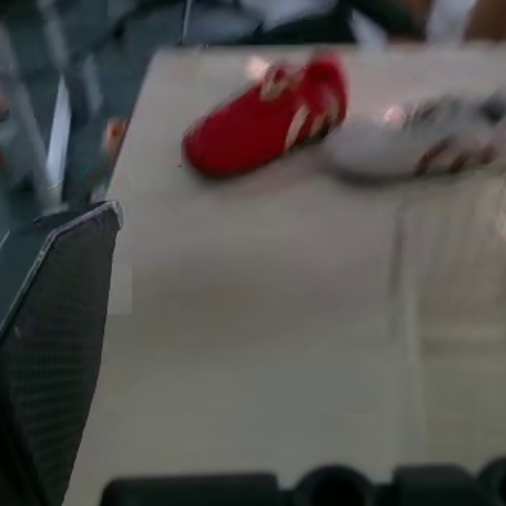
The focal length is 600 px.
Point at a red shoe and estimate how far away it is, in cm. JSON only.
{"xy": [284, 114], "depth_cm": 50.7}
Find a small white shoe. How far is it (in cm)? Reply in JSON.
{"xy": [448, 134], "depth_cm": 46.3}
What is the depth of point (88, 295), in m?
0.086
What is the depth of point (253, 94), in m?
0.530
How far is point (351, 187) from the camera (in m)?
0.503
